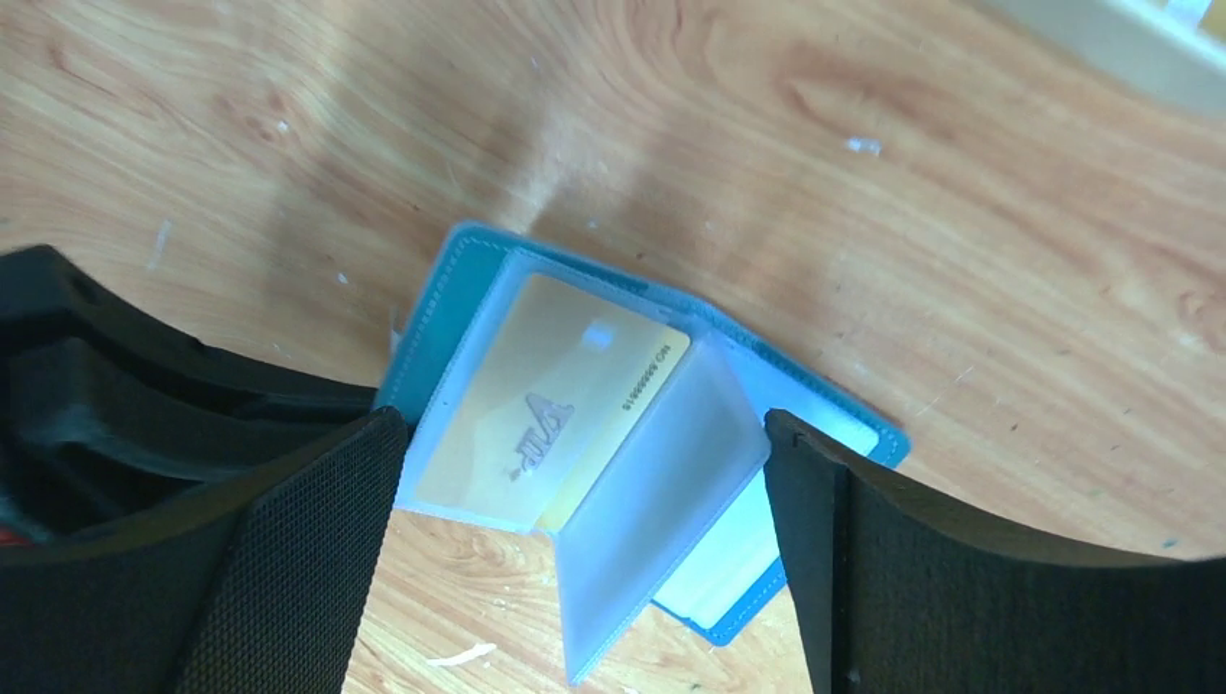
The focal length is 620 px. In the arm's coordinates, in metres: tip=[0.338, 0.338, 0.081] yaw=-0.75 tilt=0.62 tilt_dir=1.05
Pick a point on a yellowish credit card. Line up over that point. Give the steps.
Yellowish credit card: at (558, 405)
Where the gripper would land: (605, 380)
Gap right in the image ≈ -0.014 m
Gap up in the image ≈ -0.009 m
Image right, in the arm's axes = (cos(yaw), sin(yaw)) = (cos(-0.75), sin(-0.75)) = (0.732, -0.682)
Image up, in the arm's axes = (-sin(yaw), cos(yaw)) = (0.682, 0.732)
Move = gap right · image right + gap up · image up = -0.014 · (0.732, -0.682) + (-0.009) · (0.682, 0.732) = (-0.016, 0.003) m
Target = tip + move = (0.338, 0.338) + (-0.016, 0.003) = (0.322, 0.341) m
Distance to move = √((-0.016)² + 0.003²) = 0.016 m
Lined up before the move (within 0.02 m)? 0.016 < 0.02, so yes
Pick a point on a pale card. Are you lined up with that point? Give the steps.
Pale card: at (725, 571)
Where the gripper would land: (605, 380)
Gap right in the image ≈ 0.038 m
Gap up in the image ≈ -0.076 m
Image right, in the arm's axes = (cos(yaw), sin(yaw)) = (cos(-0.75), sin(-0.75)) = (0.732, -0.682)
Image up, in the arm's axes = (-sin(yaw), cos(yaw)) = (0.682, 0.732)
Move = gap right · image right + gap up · image up = 0.038 · (0.732, -0.682) + (-0.076) · (0.682, 0.732) = (-0.024, -0.082) m
Target = tip + move = (0.338, 0.338) + (-0.024, -0.082) = (0.314, 0.256) m
Distance to move = √((-0.024)² + (-0.082)²) = 0.085 m
Lined up (within 0.02 m)? 0.085 ≥ 0.02, so no
